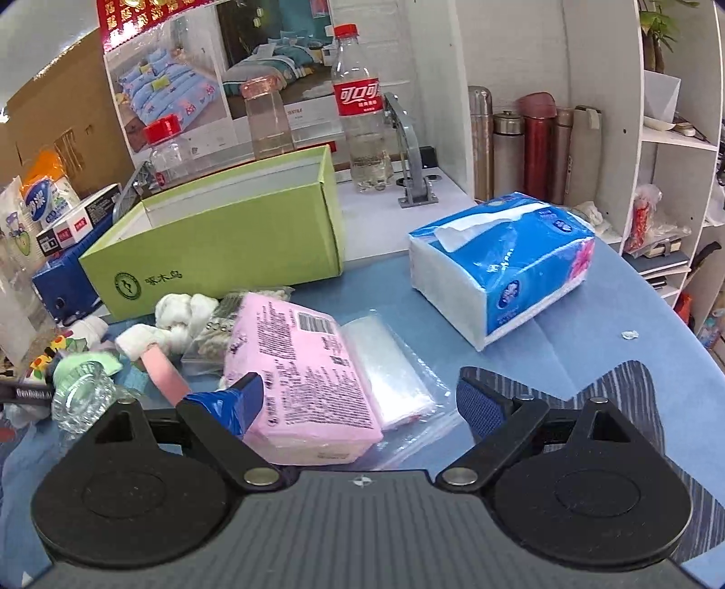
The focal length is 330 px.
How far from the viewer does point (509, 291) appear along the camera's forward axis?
203 mm

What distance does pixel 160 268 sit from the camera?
11.04 inches

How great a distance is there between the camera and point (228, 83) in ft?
1.45

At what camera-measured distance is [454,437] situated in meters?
0.18

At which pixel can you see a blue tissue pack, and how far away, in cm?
(508, 267), 20.3 cm

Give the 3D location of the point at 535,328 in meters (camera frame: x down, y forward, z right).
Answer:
(0.025, 0.234, 0.132)

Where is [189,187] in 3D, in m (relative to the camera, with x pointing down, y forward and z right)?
(-0.141, 0.384, -0.227)

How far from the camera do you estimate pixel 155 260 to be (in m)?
0.28

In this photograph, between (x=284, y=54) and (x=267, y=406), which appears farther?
(x=284, y=54)

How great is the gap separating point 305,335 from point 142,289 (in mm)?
212

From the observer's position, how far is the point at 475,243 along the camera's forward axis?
22.1 centimetres

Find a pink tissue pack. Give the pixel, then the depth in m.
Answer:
(299, 376), 0.170 m

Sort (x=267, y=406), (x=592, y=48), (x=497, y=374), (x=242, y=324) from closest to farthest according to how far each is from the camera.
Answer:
(x=267, y=406)
(x=242, y=324)
(x=497, y=374)
(x=592, y=48)

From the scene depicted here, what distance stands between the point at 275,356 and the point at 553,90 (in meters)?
0.68

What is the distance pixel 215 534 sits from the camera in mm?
39

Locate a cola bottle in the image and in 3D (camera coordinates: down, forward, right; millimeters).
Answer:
[363,113], at (-230, 384, 0)

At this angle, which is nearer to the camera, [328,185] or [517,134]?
[328,185]

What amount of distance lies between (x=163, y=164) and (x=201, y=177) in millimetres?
65

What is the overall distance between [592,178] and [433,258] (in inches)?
19.30

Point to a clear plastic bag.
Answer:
(390, 376)

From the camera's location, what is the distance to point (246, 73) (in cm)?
43.7
